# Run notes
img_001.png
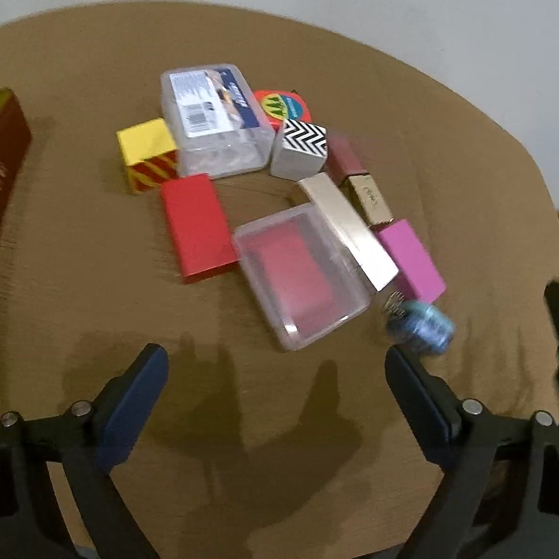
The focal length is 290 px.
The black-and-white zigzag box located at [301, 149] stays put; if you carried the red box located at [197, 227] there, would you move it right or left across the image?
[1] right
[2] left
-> [1] right
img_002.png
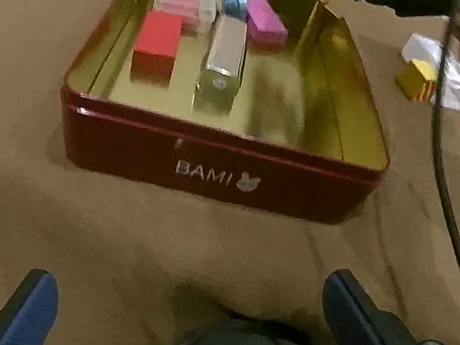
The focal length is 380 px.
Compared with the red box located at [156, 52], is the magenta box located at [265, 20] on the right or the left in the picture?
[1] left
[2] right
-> [2] right
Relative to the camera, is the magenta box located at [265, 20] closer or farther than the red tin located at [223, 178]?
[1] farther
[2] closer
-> [1] farther
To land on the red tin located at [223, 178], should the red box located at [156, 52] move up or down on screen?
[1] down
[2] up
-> [1] down
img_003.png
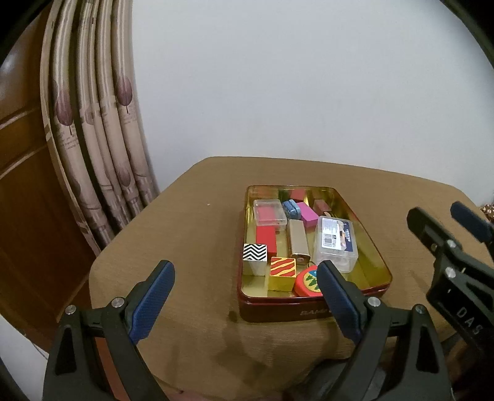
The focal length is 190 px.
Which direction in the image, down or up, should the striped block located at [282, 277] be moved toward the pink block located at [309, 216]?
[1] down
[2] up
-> [2] up
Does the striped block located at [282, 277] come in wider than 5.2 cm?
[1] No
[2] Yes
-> [1] No
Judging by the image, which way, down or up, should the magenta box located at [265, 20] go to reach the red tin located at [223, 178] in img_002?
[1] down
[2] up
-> [1] down
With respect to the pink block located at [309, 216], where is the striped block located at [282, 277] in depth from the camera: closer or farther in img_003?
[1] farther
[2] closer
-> [2] closer
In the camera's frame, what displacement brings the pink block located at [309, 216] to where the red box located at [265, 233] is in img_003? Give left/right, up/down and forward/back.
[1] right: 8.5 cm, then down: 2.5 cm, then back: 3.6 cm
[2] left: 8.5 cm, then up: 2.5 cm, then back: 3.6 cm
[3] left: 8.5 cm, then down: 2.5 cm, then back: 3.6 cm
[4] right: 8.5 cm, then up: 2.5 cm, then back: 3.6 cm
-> [3] left: 8.5 cm, then down: 2.5 cm, then back: 3.6 cm
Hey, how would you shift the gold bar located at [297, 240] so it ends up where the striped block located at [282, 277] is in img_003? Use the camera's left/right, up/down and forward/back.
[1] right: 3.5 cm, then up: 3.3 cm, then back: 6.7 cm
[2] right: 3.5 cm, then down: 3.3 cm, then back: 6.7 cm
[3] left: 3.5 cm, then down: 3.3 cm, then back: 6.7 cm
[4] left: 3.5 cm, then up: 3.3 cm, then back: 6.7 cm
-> [3] left: 3.5 cm, then down: 3.3 cm, then back: 6.7 cm
